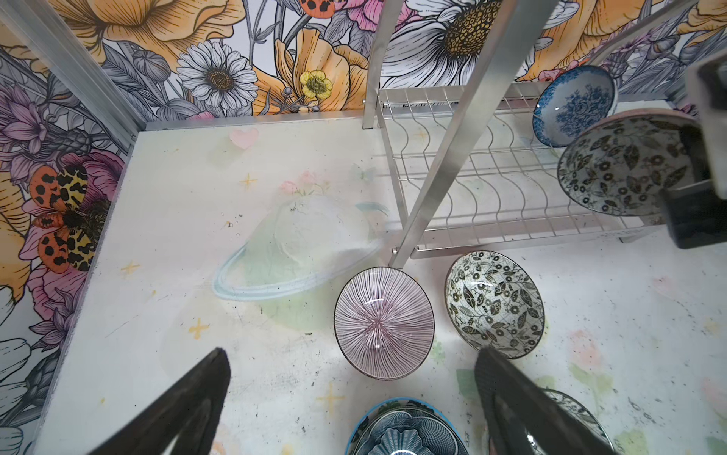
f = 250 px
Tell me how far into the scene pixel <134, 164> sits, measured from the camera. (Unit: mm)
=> Close to 435 millimetres.
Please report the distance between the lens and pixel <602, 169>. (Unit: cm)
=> Approximately 30.3 centimetres.
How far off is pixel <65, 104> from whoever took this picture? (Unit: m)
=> The depth is 0.384 metres.
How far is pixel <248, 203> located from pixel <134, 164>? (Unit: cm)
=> Best guess: 21.5 centimetres.
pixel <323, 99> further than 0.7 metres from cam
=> No
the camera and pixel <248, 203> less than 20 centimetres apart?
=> No
